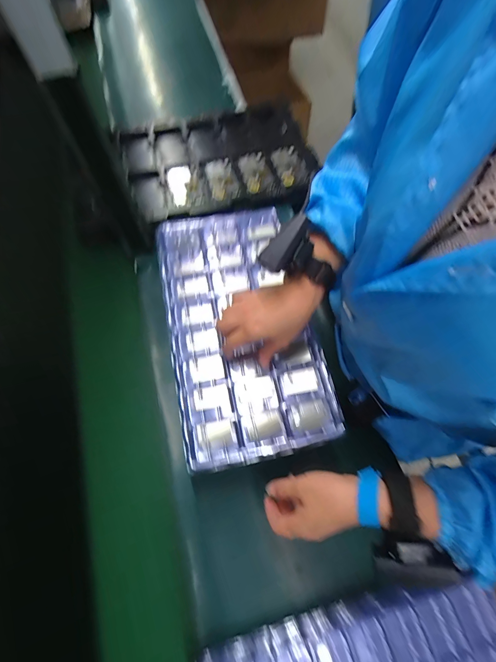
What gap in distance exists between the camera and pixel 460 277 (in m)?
0.176

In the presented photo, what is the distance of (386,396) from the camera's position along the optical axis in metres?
0.343

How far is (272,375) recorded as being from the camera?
0.415 meters

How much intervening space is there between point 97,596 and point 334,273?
2.253ft

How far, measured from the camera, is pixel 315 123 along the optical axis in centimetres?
181.9

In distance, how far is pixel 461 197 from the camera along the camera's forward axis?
0.610 ft

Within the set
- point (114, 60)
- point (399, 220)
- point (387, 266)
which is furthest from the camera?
point (114, 60)

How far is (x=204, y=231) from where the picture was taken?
54.5 cm

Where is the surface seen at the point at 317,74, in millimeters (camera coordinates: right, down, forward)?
(340, -1230, 1624)

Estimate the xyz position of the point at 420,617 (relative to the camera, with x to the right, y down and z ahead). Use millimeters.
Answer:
(216, 360, 342)

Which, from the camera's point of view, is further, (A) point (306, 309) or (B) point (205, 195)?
(B) point (205, 195)

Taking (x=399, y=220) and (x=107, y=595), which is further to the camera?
(x=107, y=595)

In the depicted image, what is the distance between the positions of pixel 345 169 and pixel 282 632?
1.849 feet

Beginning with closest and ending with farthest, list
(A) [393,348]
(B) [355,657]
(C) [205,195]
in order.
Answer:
(A) [393,348] < (B) [355,657] < (C) [205,195]

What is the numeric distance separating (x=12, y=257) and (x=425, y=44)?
0.859 metres

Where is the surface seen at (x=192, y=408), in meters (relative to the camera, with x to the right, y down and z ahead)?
(-0.075, 0.108, 0.406)

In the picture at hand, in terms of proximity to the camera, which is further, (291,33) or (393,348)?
(291,33)

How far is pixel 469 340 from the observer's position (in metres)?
0.189

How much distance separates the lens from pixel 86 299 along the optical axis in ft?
3.096

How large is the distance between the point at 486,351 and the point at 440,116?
0.139m

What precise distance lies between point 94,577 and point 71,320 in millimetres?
677

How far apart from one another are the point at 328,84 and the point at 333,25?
0.732 feet

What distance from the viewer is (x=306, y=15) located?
1.393m
